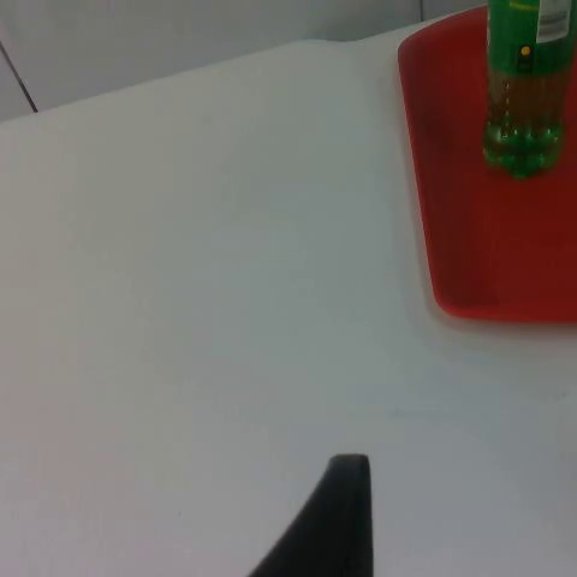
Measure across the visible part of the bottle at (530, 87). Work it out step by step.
Real span ~ 5.6 cm
Opposite edges: (488, 86), (567, 89)
Apparent span = sqrt((567 - 488)**2 + (89 - 86)**2) = 79 px
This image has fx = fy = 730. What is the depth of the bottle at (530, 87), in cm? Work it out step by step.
Distance = focal length * real span / apparent span = 730 * 5.6 / 79 = 51.7 cm
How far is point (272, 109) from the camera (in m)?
0.668
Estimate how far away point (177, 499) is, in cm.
42.8
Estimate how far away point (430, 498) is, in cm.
41.8
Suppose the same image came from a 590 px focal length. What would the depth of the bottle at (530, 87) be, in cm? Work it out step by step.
Distance = focal length * real span / apparent span = 590 * 5.6 / 79 = 41.8 cm
